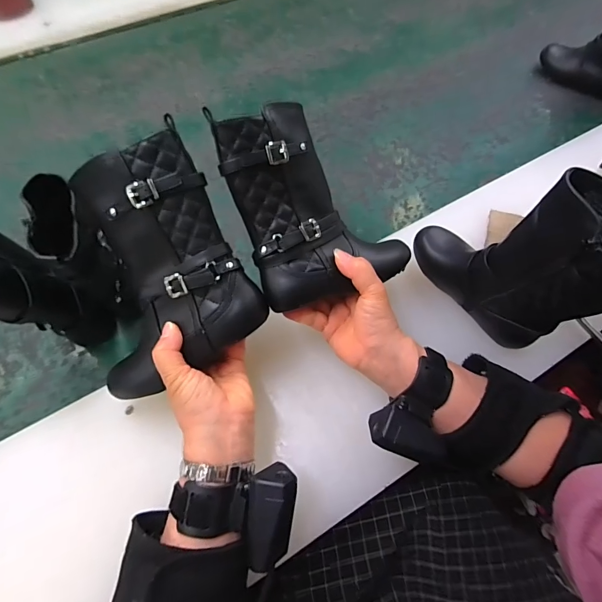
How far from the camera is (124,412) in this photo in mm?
431

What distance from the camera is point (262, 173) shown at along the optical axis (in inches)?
13.15

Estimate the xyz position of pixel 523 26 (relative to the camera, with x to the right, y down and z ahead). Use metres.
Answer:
(0.524, -0.648, 0.762)

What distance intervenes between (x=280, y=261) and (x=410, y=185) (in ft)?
1.155

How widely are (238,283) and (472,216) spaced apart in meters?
0.352

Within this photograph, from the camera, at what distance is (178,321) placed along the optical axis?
0.349m

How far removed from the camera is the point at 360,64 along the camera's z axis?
2.428 feet

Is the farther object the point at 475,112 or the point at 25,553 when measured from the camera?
the point at 475,112

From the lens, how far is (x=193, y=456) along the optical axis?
32.1 cm

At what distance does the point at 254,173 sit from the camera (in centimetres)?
33.1

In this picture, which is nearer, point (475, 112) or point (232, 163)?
point (232, 163)

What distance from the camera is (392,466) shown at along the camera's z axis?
0.369 metres

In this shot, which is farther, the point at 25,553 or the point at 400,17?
the point at 400,17

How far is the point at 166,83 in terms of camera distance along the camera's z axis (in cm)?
76.4

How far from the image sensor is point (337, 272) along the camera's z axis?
360 mm

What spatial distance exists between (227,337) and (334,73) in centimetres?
66.3

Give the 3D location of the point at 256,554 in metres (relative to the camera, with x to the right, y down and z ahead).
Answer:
(-0.031, 0.189, 0.304)

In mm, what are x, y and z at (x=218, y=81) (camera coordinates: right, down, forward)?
(-172, -466, 754)

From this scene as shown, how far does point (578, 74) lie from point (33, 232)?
3.107ft

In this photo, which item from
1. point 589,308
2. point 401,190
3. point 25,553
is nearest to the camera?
point 589,308

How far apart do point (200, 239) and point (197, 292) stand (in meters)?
0.048

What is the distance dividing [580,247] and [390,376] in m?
0.189

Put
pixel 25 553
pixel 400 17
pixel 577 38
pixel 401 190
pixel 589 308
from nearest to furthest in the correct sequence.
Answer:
pixel 589 308 < pixel 25 553 < pixel 401 190 < pixel 577 38 < pixel 400 17
